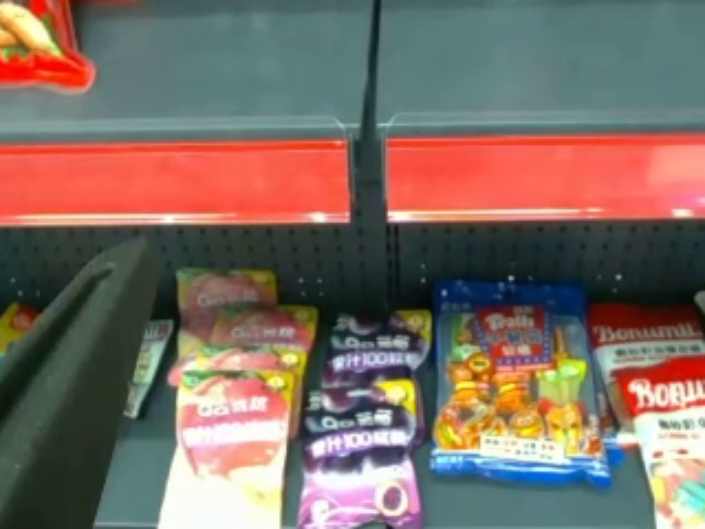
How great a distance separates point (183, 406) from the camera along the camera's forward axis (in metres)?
0.690

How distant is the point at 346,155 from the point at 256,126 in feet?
0.147

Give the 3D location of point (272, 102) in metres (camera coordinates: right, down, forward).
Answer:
(-0.040, -0.081, 0.373)

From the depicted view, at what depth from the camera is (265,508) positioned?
63.0cm

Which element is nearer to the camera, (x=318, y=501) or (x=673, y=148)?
(x=673, y=148)

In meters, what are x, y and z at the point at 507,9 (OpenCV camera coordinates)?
(0.096, -0.155, 0.445)

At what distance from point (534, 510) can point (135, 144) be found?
0.460m

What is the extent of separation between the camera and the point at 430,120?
1.131 feet

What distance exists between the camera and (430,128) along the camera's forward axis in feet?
1.117

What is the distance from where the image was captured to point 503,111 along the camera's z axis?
350 mm

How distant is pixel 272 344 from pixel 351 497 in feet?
0.637

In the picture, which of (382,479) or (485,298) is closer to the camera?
(382,479)

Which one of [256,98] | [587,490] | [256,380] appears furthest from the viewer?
[256,380]

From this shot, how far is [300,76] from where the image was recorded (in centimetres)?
39.5

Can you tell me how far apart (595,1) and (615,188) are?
0.545ft

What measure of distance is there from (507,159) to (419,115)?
4.7 centimetres

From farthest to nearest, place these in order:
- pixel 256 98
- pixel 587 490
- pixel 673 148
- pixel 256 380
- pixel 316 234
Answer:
pixel 316 234 > pixel 256 380 > pixel 587 490 > pixel 256 98 > pixel 673 148

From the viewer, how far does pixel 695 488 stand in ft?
2.004

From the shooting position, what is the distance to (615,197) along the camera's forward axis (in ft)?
1.123

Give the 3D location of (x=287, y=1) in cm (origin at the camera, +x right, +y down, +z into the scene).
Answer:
(-4.0, -16.8, 47.4)

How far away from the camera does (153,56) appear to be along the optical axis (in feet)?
1.395

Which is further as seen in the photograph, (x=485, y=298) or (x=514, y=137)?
(x=485, y=298)

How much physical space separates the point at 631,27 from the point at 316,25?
185 mm
